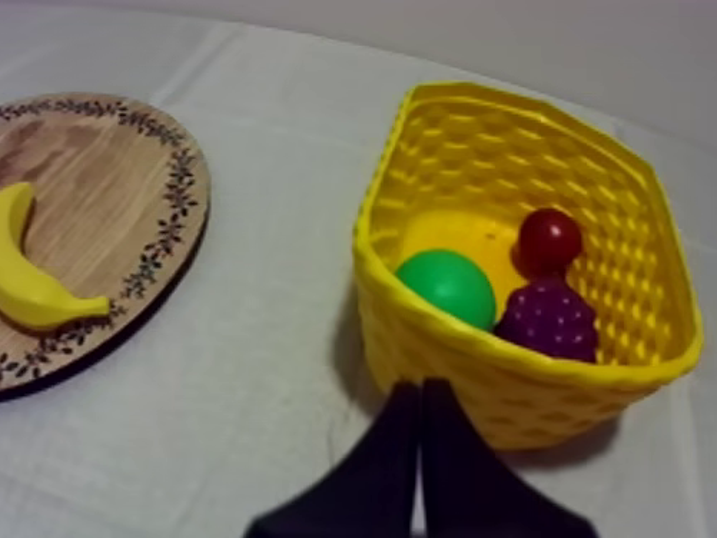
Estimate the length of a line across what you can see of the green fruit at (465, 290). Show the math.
Physical size ≈ 5.3 cm
Endpoints: (410, 257), (496, 309)
Apparent size = √((496 - 410)² + (309 - 257)²) = 100 px
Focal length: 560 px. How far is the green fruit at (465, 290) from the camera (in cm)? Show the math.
Distance from the camera = focal length · physical size / apparent size = 560 · 5.3 / 100 = 29.7 cm
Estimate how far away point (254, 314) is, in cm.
31.3
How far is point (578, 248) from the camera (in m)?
0.375
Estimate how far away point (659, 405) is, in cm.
34.3
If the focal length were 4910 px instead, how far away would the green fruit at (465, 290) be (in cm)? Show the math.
Distance from the camera = focal length · physical size / apparent size = 4910 · 5.3 / 100 = 260.2 cm
